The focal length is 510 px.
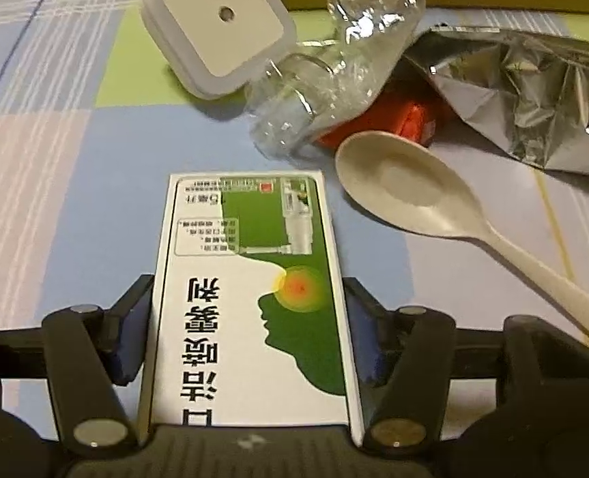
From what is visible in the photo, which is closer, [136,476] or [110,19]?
[136,476]

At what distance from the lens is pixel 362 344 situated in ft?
0.38

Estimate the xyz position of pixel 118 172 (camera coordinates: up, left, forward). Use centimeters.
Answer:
(2.9, 7.8, 21.4)

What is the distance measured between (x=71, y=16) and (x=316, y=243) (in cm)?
24.4

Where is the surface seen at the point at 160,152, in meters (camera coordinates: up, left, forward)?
(0.038, 0.060, 0.220)

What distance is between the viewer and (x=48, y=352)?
8.1 centimetres

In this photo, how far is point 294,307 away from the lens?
0.13 metres

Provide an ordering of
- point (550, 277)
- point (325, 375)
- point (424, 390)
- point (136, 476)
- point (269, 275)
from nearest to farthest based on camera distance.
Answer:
point (136, 476)
point (424, 390)
point (325, 375)
point (269, 275)
point (550, 277)

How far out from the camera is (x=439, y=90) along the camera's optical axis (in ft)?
0.64

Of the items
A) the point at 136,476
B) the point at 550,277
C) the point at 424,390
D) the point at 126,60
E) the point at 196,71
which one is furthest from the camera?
the point at 126,60

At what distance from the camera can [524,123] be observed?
0.20m

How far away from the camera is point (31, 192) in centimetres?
20.8

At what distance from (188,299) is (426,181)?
107mm

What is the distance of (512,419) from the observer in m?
0.07

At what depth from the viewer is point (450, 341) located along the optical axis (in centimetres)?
9.1

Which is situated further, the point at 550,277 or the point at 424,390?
the point at 550,277

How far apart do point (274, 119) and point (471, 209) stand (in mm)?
85

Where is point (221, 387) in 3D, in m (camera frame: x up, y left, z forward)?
(-0.034, 0.016, 0.112)

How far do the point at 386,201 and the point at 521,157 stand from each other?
0.07 metres

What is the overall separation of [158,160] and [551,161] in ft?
0.58

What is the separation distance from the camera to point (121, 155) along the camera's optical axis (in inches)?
8.62

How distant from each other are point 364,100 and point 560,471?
0.15 m

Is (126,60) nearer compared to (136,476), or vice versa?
(136,476)
